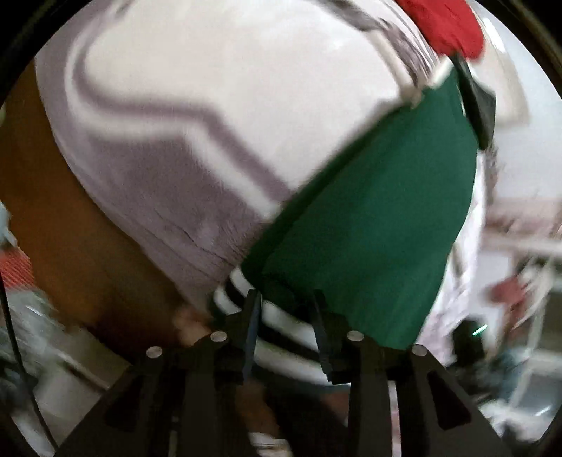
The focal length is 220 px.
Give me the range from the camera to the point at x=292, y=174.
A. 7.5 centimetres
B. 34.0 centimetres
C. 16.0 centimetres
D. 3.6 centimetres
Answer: C
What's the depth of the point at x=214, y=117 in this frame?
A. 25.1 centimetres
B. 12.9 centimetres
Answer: B
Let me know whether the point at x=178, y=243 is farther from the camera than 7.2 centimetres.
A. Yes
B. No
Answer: A
